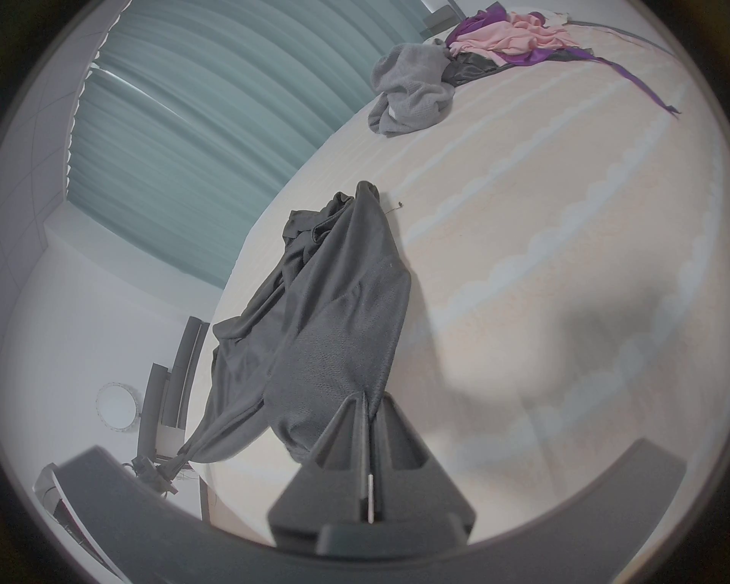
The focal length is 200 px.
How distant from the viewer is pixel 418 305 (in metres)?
0.13

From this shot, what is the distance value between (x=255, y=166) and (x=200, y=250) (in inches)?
46.15

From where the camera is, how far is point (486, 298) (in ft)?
0.33

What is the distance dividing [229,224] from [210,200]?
0.29 m

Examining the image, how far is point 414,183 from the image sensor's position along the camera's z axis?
7.43 inches

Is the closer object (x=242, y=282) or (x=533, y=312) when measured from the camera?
(x=533, y=312)

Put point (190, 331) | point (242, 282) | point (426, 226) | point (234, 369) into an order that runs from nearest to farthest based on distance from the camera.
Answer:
point (426, 226) < point (234, 369) < point (242, 282) < point (190, 331)

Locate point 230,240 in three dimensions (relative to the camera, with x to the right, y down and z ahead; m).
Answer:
(-1.344, -0.519, 1.705)

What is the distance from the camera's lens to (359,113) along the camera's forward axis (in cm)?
75.8

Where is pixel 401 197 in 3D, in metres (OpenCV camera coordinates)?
(0.039, -0.099, 0.192)

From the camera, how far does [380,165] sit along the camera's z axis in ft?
0.86

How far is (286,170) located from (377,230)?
1.57 m

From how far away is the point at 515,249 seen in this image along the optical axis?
0.320 ft

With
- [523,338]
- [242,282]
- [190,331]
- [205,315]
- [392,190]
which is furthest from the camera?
[205,315]

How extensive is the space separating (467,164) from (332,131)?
1.45 m

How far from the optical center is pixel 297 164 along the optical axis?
4.213 ft

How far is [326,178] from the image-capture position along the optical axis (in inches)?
17.17

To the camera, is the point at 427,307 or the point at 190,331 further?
the point at 190,331

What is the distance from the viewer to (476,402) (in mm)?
81

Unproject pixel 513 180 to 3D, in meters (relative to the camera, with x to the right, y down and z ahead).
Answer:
(0.111, -0.084, 0.113)

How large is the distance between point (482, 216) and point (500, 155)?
73mm

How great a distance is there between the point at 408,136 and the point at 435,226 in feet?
0.71

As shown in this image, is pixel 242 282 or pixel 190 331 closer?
pixel 242 282
